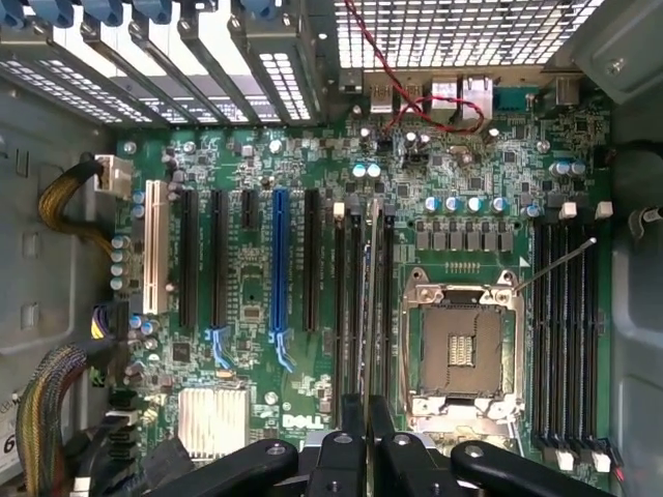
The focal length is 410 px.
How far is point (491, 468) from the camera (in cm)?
9.4
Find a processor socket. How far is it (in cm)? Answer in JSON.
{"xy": [461, 348], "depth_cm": 25.8}
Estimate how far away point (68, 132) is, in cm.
24.3
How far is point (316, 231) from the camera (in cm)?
26.2
